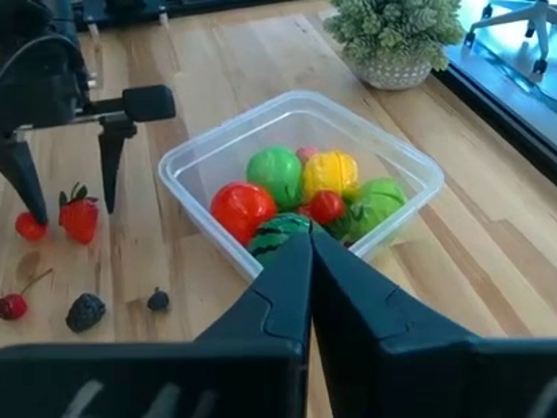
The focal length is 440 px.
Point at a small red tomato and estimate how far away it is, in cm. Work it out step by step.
Location: (325, 202)
Opposite edges: (310, 213), (341, 198)
Apparent span = √((341 − 310)² + (213 − 198)²) = 34 px
True span ≈ 2.6 cm
Depth = focal length × true span / apparent span = 440 × 2.6 / 34 = 33.6 cm
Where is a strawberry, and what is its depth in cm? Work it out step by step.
Location: (80, 211)
Opposite edges: (60, 213), (97, 213)
Apparent span = 97 − 60 = 37 px
True span ≈ 3.1 cm
Depth = focal length × true span / apparent span = 440 × 3.1 / 37 = 36.9 cm
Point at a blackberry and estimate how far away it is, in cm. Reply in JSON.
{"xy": [85, 312], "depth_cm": 31.5}
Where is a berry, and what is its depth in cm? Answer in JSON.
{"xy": [28, 228], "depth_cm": 36.7}
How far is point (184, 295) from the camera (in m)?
0.34
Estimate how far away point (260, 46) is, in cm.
62.7
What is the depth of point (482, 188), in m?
0.41
